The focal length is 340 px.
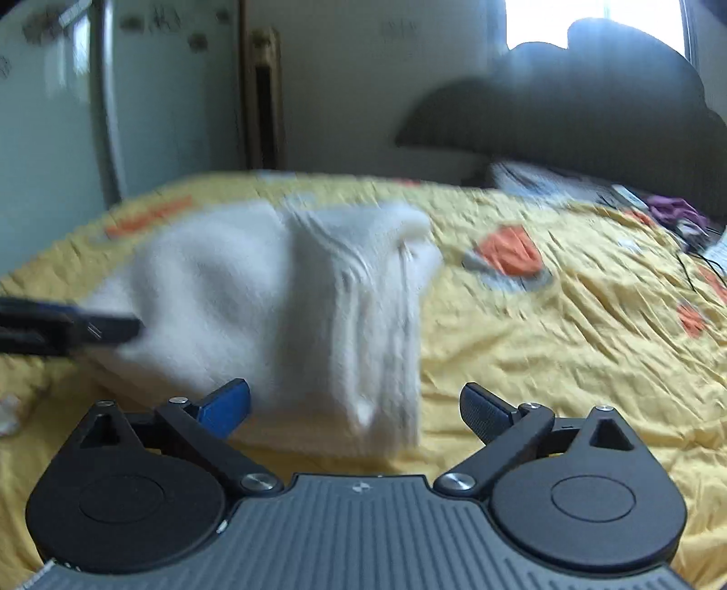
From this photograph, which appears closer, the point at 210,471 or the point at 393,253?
the point at 210,471

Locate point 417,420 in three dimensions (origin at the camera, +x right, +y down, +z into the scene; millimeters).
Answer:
(29, 57, 157)

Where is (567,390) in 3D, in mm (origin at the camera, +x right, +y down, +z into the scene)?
(145, 60, 197)

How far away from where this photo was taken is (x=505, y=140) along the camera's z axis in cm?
119.4

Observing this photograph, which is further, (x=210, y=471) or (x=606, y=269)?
(x=606, y=269)

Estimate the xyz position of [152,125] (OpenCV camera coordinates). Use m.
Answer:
(-0.730, -0.634, 0.909)

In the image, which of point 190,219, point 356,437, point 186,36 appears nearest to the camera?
point 356,437

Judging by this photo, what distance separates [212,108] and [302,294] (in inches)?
57.06

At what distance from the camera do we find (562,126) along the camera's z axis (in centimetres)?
107.7

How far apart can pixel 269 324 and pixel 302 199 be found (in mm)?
427

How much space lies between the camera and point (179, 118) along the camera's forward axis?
102.4 centimetres

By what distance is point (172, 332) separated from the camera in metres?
0.172

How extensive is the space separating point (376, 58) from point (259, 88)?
20.03 inches

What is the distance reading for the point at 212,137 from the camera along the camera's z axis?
125.3 centimetres

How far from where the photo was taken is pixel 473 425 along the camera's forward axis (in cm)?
11.9

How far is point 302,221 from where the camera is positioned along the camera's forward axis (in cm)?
26.9

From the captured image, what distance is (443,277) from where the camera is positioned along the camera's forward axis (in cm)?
32.8

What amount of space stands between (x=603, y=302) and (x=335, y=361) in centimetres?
29.9

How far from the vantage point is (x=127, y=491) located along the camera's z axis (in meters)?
0.045

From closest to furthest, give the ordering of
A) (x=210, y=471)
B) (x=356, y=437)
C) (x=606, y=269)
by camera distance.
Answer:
(x=210, y=471) → (x=356, y=437) → (x=606, y=269)

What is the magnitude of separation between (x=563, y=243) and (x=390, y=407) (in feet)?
1.333

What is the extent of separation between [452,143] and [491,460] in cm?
144.2

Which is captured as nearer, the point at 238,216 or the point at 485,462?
the point at 485,462
